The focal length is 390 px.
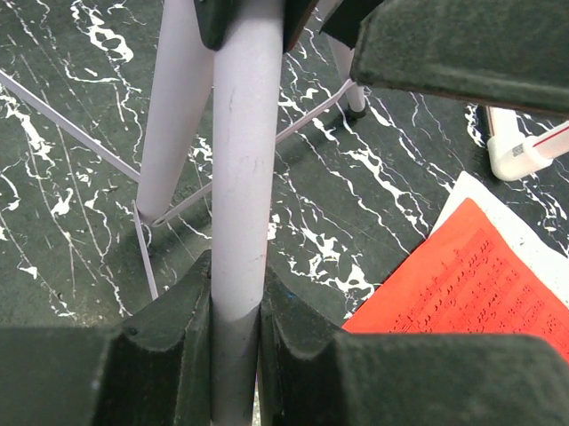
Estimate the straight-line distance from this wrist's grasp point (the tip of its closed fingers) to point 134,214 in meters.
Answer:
0.147

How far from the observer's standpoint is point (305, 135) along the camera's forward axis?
0.355m

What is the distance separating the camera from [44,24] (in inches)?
11.39

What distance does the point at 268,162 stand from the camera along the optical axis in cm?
7.7

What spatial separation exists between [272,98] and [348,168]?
0.295 m

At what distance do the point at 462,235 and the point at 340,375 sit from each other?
1.271 feet

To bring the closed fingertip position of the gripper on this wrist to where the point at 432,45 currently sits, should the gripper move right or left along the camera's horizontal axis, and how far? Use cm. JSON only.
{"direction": "right", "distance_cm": 4.4}

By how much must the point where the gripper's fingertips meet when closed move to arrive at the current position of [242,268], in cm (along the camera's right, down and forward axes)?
(1.0, -0.7, -6.2)

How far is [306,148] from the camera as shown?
0.350m

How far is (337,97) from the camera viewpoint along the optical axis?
0.378 m

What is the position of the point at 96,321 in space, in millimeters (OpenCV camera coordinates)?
(-120, 70, 232)

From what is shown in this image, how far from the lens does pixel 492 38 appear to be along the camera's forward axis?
0.220 ft

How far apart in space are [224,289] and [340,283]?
0.770 feet

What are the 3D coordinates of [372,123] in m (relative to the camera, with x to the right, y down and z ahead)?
(0.087, -0.089, 0.395)

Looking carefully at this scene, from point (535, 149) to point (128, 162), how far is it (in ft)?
1.233

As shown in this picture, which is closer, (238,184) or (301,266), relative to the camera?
(238,184)

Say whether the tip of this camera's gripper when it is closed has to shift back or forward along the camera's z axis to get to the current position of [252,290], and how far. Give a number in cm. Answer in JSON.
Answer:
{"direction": "back", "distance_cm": 5.7}

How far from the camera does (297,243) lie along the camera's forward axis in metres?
0.312

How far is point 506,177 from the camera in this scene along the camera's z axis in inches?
16.76

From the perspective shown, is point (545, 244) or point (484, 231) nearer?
point (484, 231)

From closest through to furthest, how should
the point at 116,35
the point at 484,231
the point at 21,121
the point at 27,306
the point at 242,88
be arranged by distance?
the point at 242,88 → the point at 27,306 → the point at 21,121 → the point at 116,35 → the point at 484,231

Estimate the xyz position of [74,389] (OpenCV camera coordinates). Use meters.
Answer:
(-0.017, 0.014, 0.029)

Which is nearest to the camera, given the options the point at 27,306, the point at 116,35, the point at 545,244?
the point at 27,306

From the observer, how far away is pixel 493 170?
433 millimetres

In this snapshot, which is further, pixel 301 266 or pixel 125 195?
pixel 301 266

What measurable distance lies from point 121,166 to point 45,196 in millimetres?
56

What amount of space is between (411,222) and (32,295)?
0.312 meters
